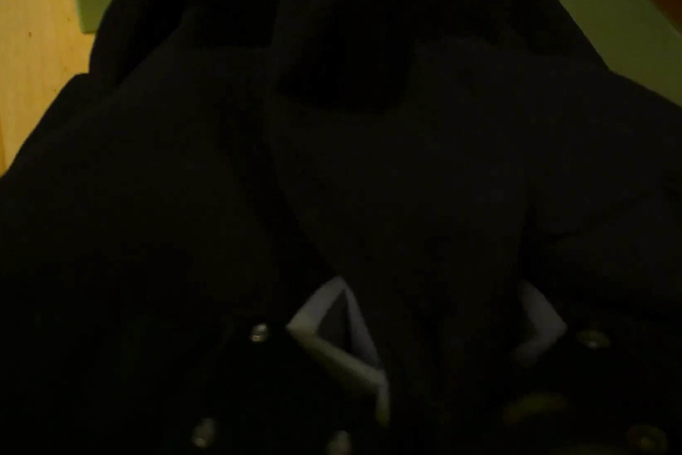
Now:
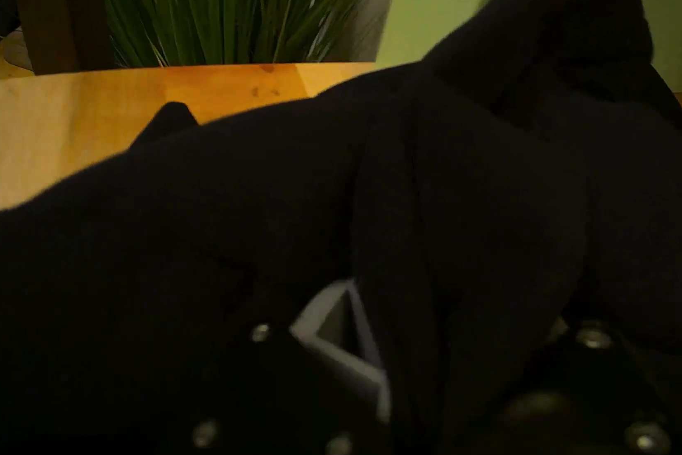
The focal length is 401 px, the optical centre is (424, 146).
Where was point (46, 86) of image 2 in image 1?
out of view
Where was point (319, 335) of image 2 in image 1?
on the gripper
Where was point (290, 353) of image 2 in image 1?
on the gripper
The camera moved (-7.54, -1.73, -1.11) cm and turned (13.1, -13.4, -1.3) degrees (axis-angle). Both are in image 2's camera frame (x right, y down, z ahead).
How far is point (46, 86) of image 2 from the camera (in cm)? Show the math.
Same point in image 1: out of view, so can't triangulate
Depth ≈ 12.8 cm
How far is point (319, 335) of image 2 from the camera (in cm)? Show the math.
Same point in image 1: it moves with the camera, so can't triangulate
Depth ≈ 7.6 cm
